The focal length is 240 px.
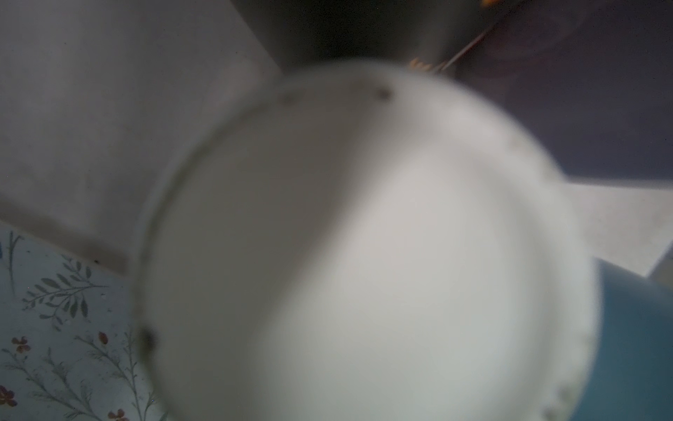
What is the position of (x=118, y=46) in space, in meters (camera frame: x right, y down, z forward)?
(-0.107, -0.075, 0.116)

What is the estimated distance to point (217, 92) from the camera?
0.390 ft

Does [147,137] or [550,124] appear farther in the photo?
[147,137]

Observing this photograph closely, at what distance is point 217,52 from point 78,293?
16.0 cm

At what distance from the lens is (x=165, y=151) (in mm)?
125

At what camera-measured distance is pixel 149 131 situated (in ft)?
0.40

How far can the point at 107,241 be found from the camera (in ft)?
0.44

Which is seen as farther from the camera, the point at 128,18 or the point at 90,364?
the point at 90,364

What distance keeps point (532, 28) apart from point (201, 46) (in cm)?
13.4

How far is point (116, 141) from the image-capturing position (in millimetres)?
125

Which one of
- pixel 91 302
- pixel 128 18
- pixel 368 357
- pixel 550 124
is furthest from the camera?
pixel 91 302

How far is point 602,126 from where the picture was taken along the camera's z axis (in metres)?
0.06

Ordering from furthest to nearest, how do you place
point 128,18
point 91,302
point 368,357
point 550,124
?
point 91,302 > point 128,18 > point 550,124 > point 368,357

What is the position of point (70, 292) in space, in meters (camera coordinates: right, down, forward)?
(-0.163, 0.047, 0.145)

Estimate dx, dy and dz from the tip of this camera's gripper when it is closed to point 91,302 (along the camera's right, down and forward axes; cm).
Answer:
(-15.2, 0.3, 5.1)

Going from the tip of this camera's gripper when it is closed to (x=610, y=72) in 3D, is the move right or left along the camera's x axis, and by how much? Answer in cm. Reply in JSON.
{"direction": "right", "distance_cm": 6.4}

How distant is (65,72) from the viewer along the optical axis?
0.12 metres

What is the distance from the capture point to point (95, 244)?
0.14m

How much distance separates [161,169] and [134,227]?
36mm

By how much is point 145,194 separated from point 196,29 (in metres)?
0.08

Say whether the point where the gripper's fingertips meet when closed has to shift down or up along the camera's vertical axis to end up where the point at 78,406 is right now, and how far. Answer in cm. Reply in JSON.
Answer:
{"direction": "down", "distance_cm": 7.6}

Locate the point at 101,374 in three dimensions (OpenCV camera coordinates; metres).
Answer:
(-0.155, 0.102, 0.156)

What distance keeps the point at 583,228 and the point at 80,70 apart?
0.27 m

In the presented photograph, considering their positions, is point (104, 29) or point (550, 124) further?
point (104, 29)

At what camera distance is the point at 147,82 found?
11.9 centimetres

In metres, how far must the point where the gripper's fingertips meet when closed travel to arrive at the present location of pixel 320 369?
0.06

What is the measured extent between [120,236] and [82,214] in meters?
0.02
